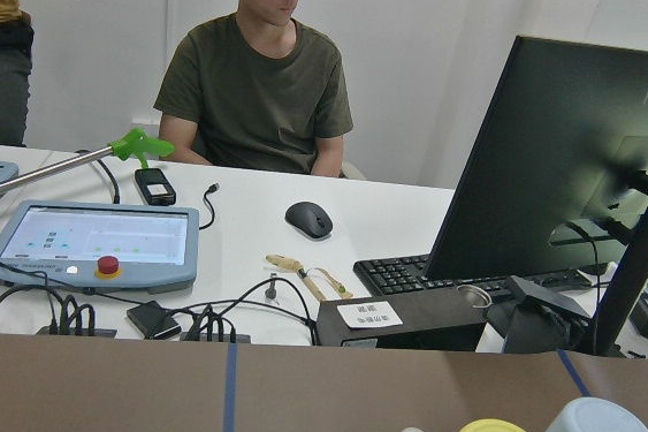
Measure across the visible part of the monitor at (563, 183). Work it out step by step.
Actual size ≈ 31.5 cm
Edges: (527, 275), (617, 49)
Size in pixels = √((617 - 527)² + (275 - 49)²) = 243 px
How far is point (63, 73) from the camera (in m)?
2.22
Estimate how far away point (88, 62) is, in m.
2.21
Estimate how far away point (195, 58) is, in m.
1.32
